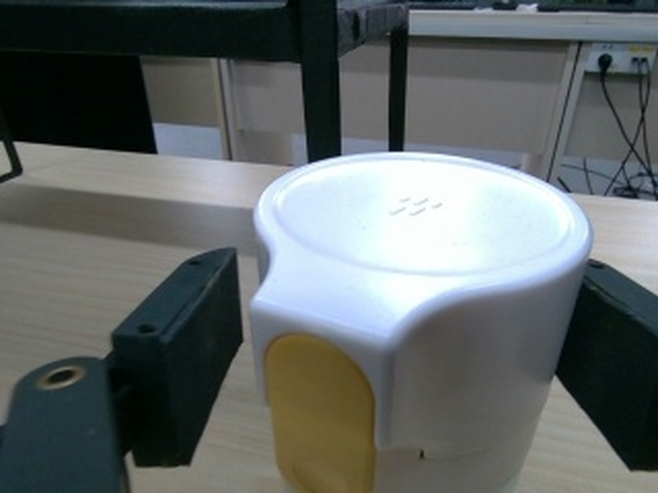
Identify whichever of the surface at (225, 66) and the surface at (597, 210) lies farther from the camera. The surface at (225, 66).
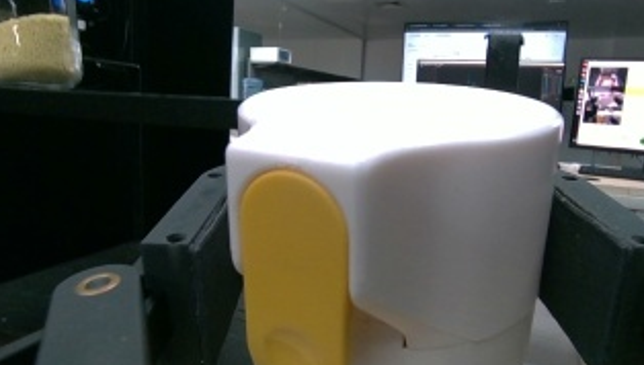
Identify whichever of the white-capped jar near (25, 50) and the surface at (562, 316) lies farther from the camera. The white-capped jar near (25, 50).
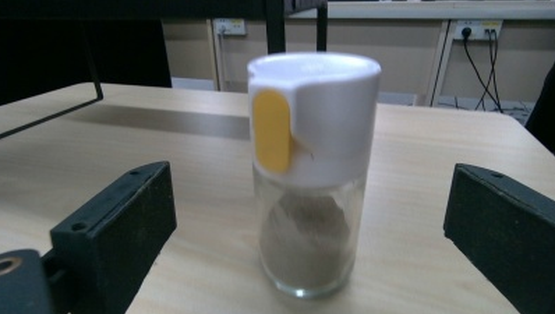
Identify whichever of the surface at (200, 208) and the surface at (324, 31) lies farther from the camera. The surface at (324, 31).
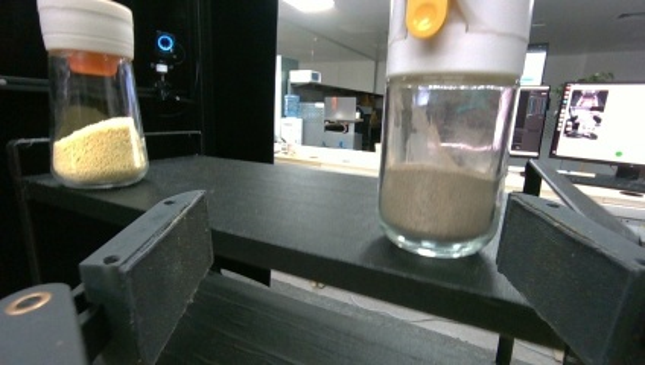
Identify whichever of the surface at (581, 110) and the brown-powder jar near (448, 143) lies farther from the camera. The surface at (581, 110).
